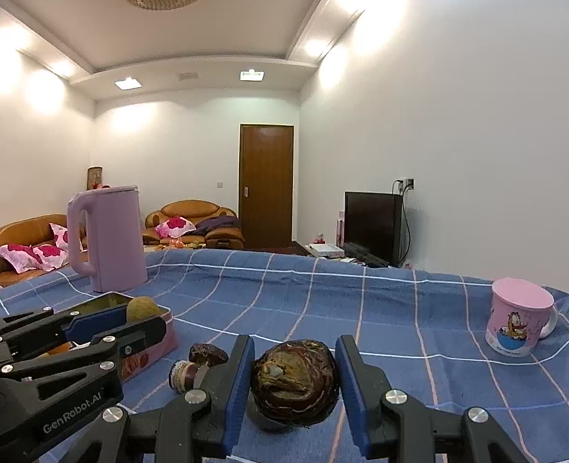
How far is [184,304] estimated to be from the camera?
1.462ft

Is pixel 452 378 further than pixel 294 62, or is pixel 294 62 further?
pixel 294 62

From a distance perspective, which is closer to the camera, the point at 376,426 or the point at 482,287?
the point at 376,426

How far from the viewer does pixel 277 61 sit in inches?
132.61

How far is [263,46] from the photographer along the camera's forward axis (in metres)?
3.087

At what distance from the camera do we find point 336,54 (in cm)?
275.1

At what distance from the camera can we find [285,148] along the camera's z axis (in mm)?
4543

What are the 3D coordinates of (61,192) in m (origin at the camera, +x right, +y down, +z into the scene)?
(-3.139, -0.684, 3.038)

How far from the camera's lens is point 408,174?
166.4cm

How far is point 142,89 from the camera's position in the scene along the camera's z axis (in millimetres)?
3860

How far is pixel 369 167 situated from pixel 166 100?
3.637 m

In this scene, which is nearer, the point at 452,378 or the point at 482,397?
the point at 482,397

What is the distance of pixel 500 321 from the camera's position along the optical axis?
27.7 cm

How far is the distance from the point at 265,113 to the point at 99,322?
4.726 meters

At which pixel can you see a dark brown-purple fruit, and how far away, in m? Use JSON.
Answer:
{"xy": [295, 383], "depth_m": 0.091}

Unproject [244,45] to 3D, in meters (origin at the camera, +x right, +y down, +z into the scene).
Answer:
(-0.520, -2.431, 3.046)

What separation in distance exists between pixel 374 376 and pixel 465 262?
1381mm

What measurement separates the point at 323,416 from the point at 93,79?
4.738 metres
